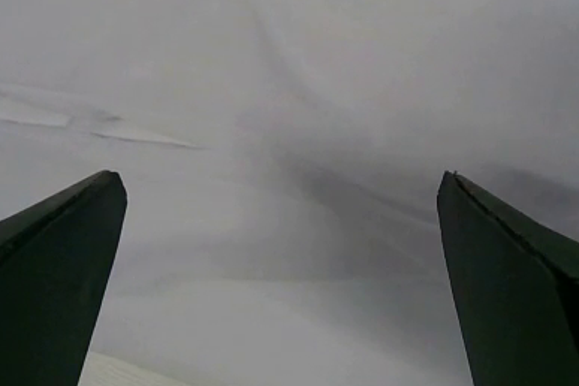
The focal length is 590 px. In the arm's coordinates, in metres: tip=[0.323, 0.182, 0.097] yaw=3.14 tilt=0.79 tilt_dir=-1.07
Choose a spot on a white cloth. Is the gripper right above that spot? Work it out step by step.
White cloth: pixel (280, 89)
Going straight down, the gripper lands at: (383, 125)
Gap right in the image ≈ -0.043 m
Gap up in the image ≈ 0.011 m
Image right, in the arm's axes = (cos(yaw), sin(yaw)) = (cos(3.14), sin(3.14)) = (-1.000, 0.002)
Image up, in the arm's axes = (-sin(yaw), cos(yaw)) = (-0.002, -1.000)
Move = gap right × image right + gap up × image up = -0.043 × (-1.000, 0.002) + 0.011 × (-0.002, -1.000) = (0.043, -0.011) m
Target = tip + move = (0.323, 0.182) + (0.043, -0.011) = (0.366, 0.171) m
Length of the move = √(0.043² + (-0.011)²) = 0.044 m
Lined up (within 0.02 m)? 0.044 ≥ 0.02, so no
